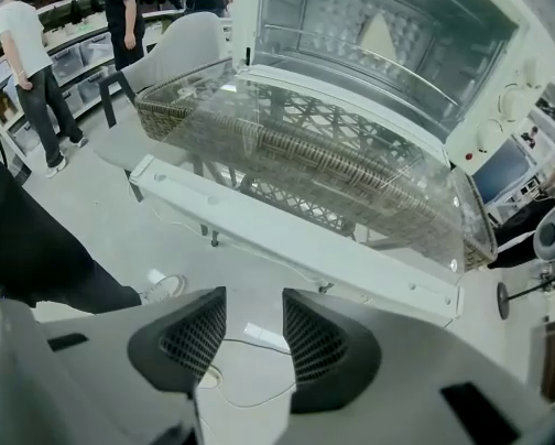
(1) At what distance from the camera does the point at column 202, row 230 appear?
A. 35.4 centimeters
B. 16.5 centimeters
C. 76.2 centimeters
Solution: C.
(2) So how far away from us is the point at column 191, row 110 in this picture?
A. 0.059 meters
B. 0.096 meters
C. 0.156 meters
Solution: C.
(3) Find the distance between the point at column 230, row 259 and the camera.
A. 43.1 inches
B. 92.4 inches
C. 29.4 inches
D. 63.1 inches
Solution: C.
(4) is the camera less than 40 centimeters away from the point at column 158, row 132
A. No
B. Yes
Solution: B.
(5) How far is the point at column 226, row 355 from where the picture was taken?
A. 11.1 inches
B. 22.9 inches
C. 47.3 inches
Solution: B.
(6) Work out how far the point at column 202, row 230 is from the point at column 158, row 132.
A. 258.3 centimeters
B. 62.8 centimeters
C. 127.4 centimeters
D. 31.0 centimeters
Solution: B.
